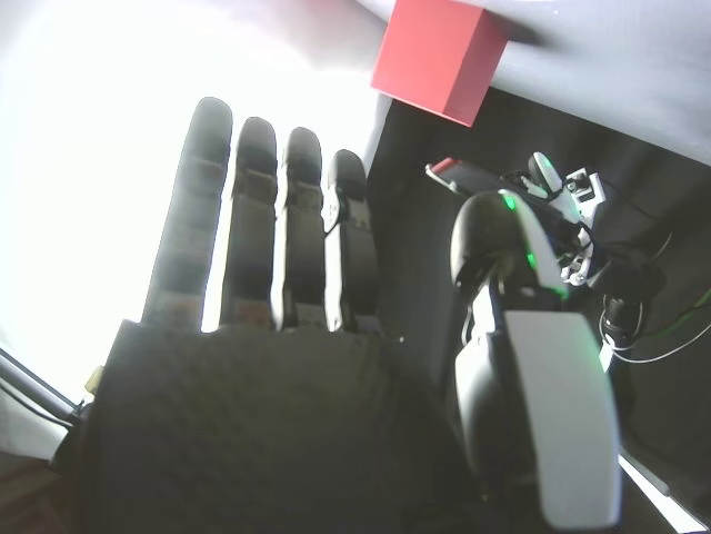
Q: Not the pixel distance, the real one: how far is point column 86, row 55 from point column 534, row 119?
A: 102.5 centimeters.
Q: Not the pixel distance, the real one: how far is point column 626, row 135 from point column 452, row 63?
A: 77.1 centimeters.
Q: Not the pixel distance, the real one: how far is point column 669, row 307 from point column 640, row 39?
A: 97.1 centimeters.
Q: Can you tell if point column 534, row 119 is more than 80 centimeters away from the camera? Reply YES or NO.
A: YES.
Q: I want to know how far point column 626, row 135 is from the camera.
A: 91.4 centimeters.
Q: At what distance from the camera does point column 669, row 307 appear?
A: 100.5 centimeters.
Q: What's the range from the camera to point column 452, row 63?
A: 40.5 centimeters.
